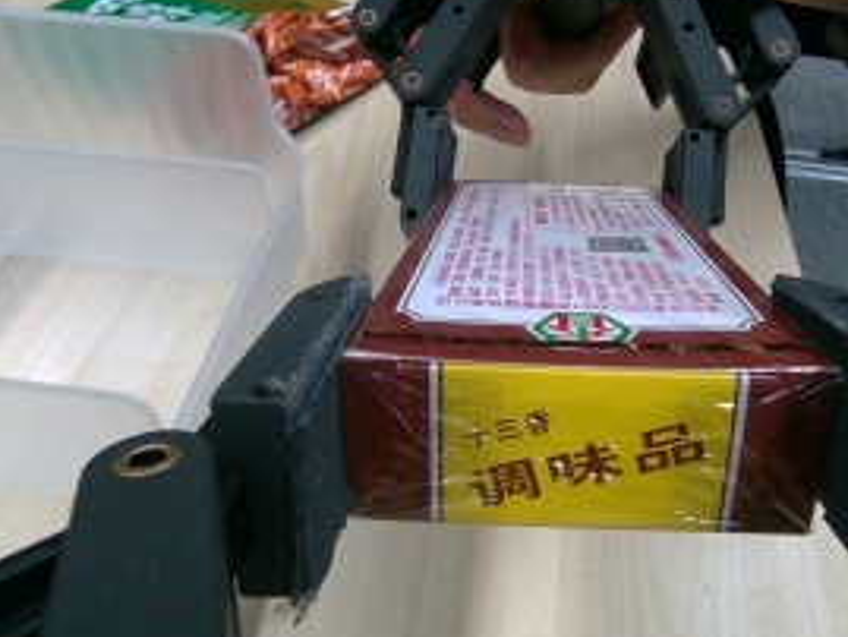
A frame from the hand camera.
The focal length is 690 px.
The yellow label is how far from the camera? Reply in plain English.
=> In this image, the depth of the yellow label is roughly 3.2 in.
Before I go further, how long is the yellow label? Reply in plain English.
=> At full length, the yellow label measures close to 1.4 in.
